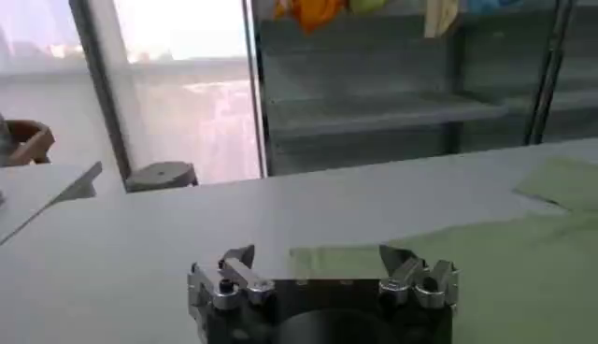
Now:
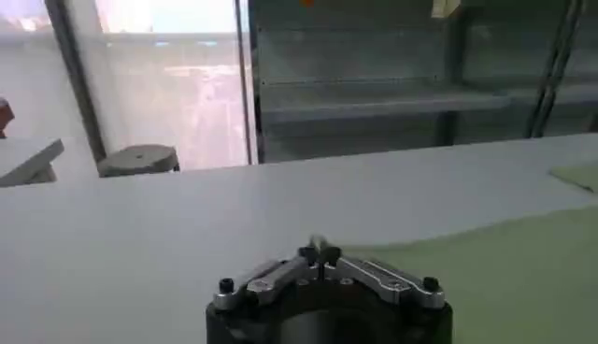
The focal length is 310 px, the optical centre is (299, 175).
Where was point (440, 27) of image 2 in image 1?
[438, 43]
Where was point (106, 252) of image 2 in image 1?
[143, 249]
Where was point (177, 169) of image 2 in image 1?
[195, 183]
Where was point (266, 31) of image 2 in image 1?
[271, 55]
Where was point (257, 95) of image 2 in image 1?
[265, 114]
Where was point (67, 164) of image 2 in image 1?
[100, 181]
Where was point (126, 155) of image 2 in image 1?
[149, 172]
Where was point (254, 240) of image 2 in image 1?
[254, 239]
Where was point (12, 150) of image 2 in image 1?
[63, 171]
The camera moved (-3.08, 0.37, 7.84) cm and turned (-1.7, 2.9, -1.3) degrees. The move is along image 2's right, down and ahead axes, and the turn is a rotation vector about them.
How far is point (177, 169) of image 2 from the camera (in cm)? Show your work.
Match in image 1: (195, 183)
Lens distortion: small
Corrected for the turn = (195, 183) rotated by (1.7, -2.9, 1.3) degrees = (177, 171)
Shift in y = 171 − 169 = 2 px, too small to triangulate
Depth ≈ 138.2 cm
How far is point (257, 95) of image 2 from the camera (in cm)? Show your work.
Match in image 1: (265, 114)
Lens distortion: small
Corrected for the turn = (265, 114) rotated by (1.7, -2.9, 1.3) degrees = (250, 103)
Shift in y = 103 − 95 = 8 px, too small to triangulate
Depth ≈ 80.2 cm
